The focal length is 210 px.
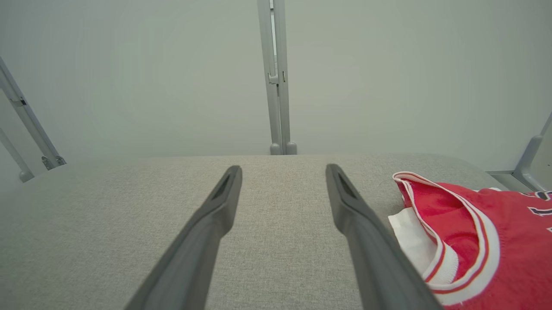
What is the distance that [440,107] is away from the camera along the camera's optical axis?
64.8 cm

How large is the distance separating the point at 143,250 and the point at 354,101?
649 mm

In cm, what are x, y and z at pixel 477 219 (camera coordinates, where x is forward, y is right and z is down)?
(20.8, 20.7, 6.8)

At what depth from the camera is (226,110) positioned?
70.2cm

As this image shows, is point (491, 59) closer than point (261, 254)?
No

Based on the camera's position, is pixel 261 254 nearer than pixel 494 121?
Yes

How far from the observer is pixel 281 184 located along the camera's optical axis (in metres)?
0.38

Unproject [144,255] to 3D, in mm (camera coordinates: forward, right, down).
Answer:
(270, -171, 134)

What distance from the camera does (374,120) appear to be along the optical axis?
0.69 metres

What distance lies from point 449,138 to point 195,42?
2.847ft

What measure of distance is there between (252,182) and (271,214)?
9.4 centimetres

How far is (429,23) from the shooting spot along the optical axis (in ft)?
1.78

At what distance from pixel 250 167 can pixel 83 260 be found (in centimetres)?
29.0

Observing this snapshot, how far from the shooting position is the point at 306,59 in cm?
61.4

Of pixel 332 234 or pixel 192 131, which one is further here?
pixel 192 131

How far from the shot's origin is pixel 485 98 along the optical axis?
24.47 inches

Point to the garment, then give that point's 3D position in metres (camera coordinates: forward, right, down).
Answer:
(478,233), at (0.199, 0.201, 0.079)

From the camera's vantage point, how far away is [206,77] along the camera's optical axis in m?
0.65
